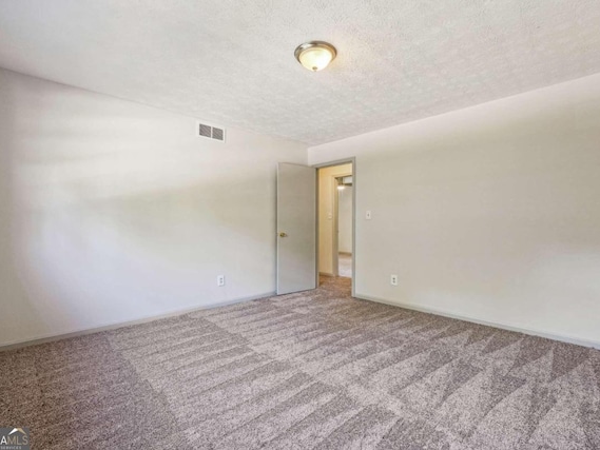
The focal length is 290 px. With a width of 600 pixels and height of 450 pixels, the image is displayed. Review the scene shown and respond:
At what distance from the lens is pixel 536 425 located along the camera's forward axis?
1.56 meters

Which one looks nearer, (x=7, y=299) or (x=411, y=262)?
(x=7, y=299)

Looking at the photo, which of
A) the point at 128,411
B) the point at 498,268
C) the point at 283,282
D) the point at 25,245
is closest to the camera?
the point at 128,411

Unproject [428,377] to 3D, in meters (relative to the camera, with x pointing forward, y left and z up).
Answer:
(2.04, -0.90, -1.07)

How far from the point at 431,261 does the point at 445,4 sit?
2.61 m

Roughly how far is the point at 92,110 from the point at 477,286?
4.36 m

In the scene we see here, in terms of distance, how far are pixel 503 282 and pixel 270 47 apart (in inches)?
122

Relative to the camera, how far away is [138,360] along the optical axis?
229 cm

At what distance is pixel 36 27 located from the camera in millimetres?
1921

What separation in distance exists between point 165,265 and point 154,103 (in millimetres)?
1785

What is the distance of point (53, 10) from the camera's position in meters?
1.75

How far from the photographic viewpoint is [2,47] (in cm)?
214

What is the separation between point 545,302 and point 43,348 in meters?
4.55

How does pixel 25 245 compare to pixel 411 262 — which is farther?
pixel 411 262

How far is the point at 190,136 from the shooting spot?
3526 mm

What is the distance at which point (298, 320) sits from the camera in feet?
10.6

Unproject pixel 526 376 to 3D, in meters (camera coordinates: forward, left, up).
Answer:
(2.06, -1.60, -1.07)

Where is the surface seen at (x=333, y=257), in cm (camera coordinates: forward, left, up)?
(596, -69, -67)

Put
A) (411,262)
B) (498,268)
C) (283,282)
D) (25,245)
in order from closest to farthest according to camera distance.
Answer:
(25,245)
(498,268)
(411,262)
(283,282)

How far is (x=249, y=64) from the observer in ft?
7.76

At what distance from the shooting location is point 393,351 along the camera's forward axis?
2.46 m

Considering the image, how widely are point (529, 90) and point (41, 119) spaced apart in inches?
179
